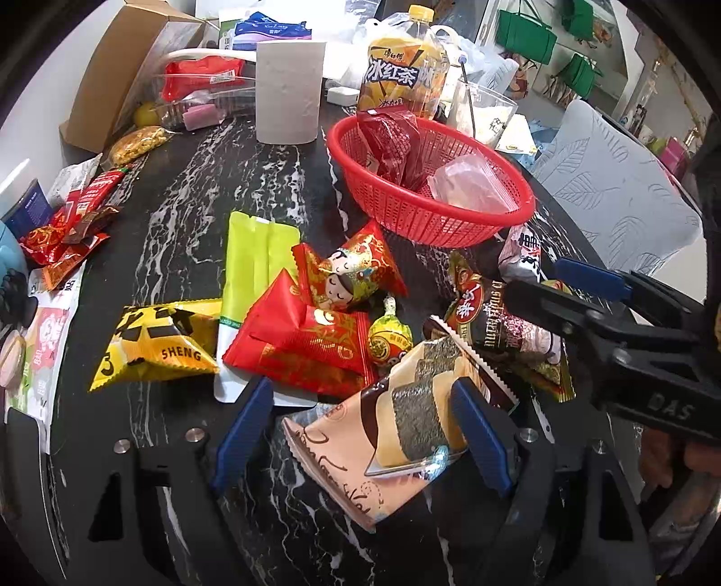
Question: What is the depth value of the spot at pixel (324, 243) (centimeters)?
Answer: 19.6 centimeters

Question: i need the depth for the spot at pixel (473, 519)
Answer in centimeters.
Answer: 10.8 centimeters

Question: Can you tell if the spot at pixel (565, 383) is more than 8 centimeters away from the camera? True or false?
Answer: True

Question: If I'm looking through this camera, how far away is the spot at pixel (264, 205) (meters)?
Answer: 0.211 meters

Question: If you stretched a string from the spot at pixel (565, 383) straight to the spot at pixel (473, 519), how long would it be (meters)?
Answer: 0.089 meters

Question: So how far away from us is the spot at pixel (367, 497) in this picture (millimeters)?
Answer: 94 millimeters

